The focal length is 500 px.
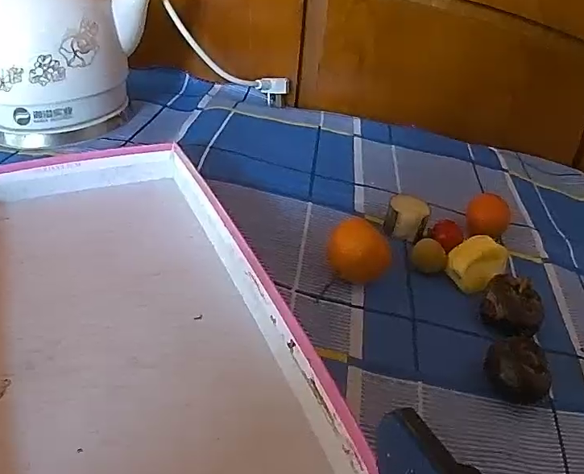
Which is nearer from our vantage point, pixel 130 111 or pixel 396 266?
pixel 396 266

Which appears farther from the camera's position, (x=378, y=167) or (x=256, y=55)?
(x=256, y=55)

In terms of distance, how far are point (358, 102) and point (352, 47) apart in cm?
6.8

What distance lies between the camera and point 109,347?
0.23 metres

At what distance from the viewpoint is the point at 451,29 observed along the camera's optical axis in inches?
20.49

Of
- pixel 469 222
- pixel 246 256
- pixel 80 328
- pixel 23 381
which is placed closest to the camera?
pixel 23 381

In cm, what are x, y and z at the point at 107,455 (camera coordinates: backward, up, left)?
(-18.1, -9.2, 7.3)

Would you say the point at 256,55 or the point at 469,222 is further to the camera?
the point at 256,55

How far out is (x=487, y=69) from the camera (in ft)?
1.77

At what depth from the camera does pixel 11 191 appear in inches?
12.53

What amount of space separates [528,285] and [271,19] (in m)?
0.40

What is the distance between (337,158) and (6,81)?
307 mm

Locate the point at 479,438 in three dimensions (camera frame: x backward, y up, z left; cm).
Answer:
(-22.9, -9.9, -10.2)

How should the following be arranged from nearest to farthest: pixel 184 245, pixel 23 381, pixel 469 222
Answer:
pixel 23 381 < pixel 184 245 < pixel 469 222

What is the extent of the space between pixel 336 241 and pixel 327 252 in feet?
0.04

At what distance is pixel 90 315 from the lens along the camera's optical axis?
24.4 centimetres

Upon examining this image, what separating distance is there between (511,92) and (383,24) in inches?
6.95

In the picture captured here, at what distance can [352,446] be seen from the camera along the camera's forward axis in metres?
0.18

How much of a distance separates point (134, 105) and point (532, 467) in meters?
0.48

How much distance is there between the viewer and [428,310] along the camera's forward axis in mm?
306

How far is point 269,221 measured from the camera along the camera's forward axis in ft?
1.16

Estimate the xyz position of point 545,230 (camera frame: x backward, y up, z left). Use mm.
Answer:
(-427, 9, -244)

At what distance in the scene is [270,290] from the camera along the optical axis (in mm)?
245
